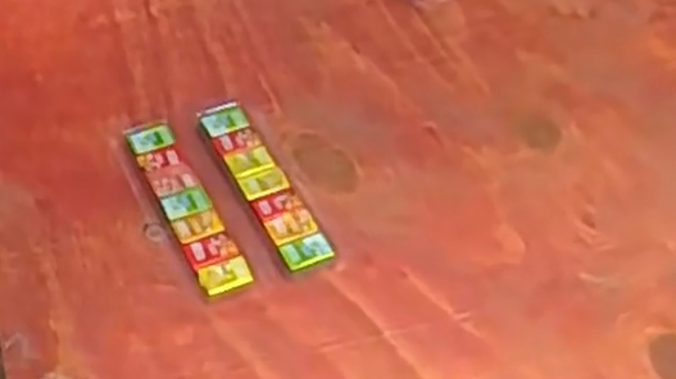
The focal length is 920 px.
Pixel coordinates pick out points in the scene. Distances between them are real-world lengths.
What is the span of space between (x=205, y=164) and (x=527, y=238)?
176mm

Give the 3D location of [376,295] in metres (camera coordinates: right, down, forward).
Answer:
(0.018, 0.054, 0.472)

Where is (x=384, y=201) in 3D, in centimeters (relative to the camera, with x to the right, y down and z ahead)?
(2.4, 0.7, 51.3)

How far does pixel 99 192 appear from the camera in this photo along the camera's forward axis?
494mm

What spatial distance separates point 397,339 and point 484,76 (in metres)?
0.20

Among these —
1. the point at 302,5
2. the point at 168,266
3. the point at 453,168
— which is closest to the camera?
the point at 168,266

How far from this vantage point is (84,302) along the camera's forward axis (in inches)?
17.53

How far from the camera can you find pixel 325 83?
0.57m

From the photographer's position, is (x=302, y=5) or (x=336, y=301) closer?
(x=336, y=301)

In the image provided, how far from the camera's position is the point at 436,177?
0.53m

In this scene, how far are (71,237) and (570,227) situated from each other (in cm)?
26.6

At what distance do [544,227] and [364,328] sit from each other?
4.72 inches

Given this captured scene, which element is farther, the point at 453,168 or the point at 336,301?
the point at 453,168

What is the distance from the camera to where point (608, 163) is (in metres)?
0.55

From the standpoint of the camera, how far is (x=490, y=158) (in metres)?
0.54

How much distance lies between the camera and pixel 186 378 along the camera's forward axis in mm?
427

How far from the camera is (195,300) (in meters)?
0.45

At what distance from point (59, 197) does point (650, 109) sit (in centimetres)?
35.6

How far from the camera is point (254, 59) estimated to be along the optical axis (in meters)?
0.59

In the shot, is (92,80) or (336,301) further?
(92,80)

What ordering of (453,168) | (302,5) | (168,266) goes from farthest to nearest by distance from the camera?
(302,5) → (453,168) → (168,266)

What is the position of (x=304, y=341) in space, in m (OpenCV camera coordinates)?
(-0.017, 0.074, 0.450)

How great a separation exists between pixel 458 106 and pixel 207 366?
8.89 inches
